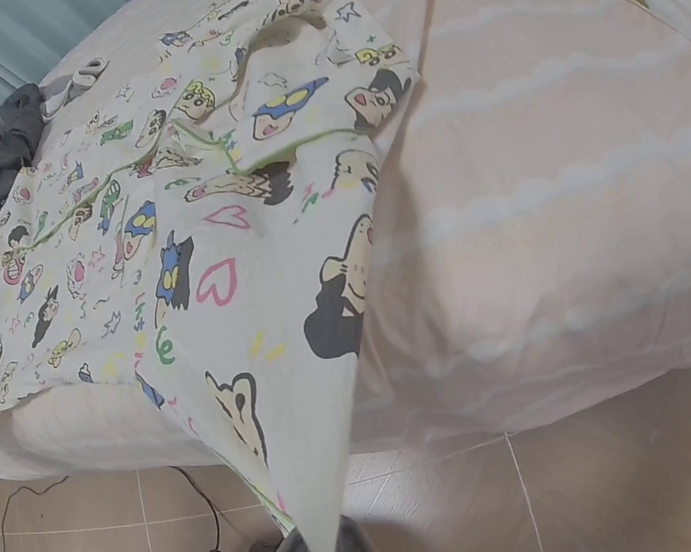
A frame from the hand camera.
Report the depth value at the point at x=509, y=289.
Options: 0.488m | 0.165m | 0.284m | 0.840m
0.165m
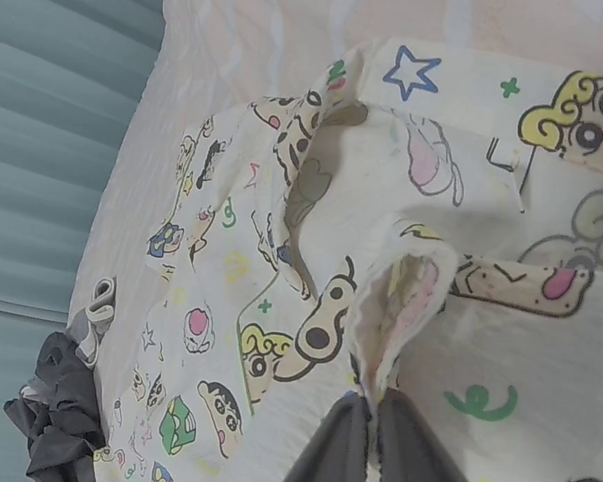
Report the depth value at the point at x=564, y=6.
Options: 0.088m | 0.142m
0.088m
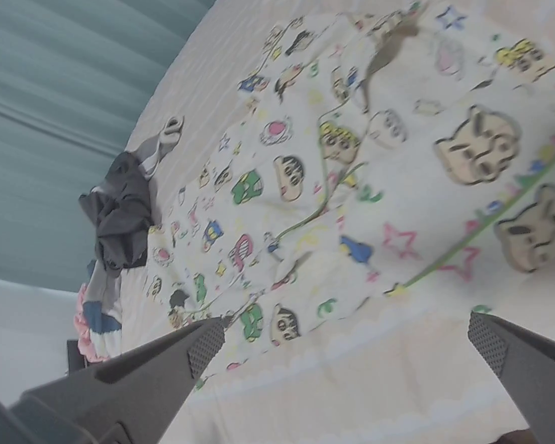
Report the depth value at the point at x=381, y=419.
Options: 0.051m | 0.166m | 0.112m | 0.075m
0.166m
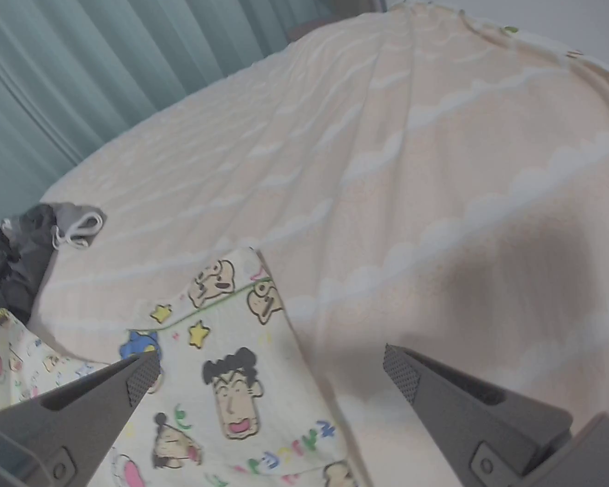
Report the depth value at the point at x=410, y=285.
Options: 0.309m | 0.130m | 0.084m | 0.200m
0.130m
